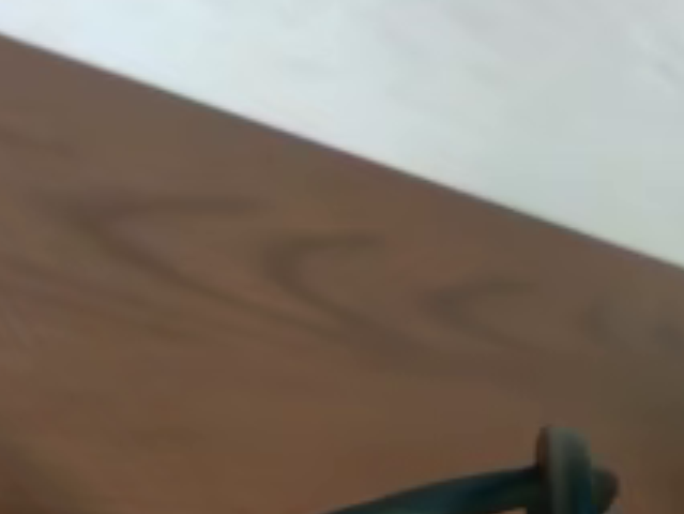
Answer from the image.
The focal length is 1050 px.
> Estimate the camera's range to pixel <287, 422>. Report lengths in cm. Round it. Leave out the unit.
47
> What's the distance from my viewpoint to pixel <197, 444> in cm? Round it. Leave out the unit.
43
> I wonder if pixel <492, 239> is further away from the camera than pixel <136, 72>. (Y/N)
Y
